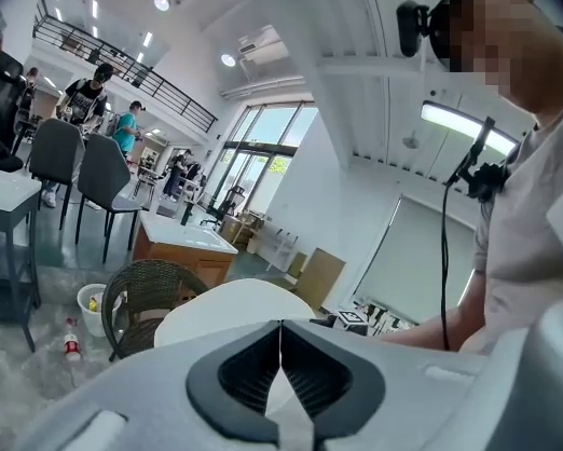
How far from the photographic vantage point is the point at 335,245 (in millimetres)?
2984

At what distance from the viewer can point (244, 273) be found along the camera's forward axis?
218.1 centimetres

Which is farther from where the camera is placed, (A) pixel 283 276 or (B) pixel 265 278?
(A) pixel 283 276

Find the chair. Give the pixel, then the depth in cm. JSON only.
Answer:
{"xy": [150, 296], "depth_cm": 63.3}

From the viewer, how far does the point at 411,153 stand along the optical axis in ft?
6.982

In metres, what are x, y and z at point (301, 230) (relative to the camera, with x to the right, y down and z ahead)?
(0.417, 0.098, 3.389)

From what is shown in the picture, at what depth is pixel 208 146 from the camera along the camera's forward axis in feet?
20.748

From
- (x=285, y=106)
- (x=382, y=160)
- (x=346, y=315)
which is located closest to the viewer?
(x=346, y=315)

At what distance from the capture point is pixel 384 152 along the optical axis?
251.5 centimetres

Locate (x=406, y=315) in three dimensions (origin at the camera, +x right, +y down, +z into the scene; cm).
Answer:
(221.8, 154.7, 219.1)

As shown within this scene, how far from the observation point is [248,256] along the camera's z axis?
307.4 cm

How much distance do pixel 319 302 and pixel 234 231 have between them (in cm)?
219.6

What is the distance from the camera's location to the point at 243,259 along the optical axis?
2.742m

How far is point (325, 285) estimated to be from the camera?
9.301ft

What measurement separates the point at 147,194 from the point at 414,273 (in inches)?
221.13

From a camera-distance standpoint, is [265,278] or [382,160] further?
[382,160]

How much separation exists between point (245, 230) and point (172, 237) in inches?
104.40

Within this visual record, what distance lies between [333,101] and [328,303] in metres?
3.234
